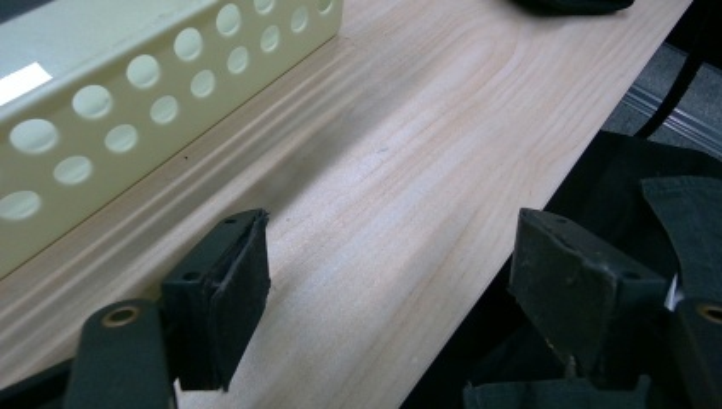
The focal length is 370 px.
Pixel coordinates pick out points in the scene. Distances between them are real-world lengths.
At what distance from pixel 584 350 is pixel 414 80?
12.5cm

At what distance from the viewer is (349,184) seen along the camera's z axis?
0.135 m

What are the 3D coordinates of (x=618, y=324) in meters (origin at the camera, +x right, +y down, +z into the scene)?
(0.044, 0.021, 0.063)

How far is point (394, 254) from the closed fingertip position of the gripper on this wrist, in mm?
14

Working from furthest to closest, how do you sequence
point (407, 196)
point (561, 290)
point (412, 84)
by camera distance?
point (412, 84), point (407, 196), point (561, 290)

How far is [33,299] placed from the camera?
0.109m

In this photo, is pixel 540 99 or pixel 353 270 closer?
pixel 353 270

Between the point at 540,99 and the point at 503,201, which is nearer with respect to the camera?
the point at 503,201

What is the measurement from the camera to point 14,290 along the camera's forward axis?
10.9 centimetres

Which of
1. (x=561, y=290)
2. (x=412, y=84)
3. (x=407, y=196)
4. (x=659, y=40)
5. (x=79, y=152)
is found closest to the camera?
(x=561, y=290)

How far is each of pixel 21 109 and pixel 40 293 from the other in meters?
0.058

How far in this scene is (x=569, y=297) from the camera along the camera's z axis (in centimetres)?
7.4

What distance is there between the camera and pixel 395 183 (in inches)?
5.40

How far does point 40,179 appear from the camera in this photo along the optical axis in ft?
0.318

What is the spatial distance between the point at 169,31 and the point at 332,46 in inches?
3.22

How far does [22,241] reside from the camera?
105mm

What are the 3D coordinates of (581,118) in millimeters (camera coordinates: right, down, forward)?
(96, -37, 159)

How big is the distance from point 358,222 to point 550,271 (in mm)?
65

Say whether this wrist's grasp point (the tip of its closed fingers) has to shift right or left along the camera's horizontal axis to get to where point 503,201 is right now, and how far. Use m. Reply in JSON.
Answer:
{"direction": "right", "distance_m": 0.043}

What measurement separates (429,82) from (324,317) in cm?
10.9

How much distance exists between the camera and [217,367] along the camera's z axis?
0.217ft

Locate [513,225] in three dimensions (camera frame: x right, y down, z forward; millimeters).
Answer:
(55, 8, 133)

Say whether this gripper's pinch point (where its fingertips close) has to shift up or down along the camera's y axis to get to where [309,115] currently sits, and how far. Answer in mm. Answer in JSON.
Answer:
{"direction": "up", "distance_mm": 43}

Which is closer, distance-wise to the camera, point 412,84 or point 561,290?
point 561,290

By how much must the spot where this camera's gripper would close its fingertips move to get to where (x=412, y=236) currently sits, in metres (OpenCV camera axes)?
(0.008, 0.003, 0.015)

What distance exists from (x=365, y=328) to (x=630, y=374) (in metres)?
0.067

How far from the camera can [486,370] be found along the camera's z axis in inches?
7.16
